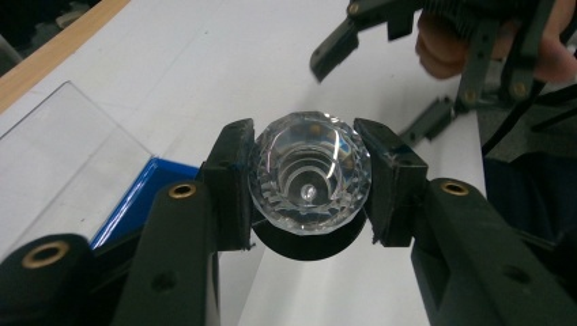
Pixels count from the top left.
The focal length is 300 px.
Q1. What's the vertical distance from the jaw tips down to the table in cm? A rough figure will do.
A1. 13

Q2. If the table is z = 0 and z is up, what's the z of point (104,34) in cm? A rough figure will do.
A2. 0

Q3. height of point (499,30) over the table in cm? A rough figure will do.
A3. 12

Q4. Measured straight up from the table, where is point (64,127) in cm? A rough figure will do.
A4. 7

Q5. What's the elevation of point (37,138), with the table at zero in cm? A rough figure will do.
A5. 8

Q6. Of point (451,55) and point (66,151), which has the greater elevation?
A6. point (451,55)

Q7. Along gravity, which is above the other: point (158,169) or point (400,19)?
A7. point (400,19)

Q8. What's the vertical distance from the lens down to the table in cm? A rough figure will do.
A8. 21

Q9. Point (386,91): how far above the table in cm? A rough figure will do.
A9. 0

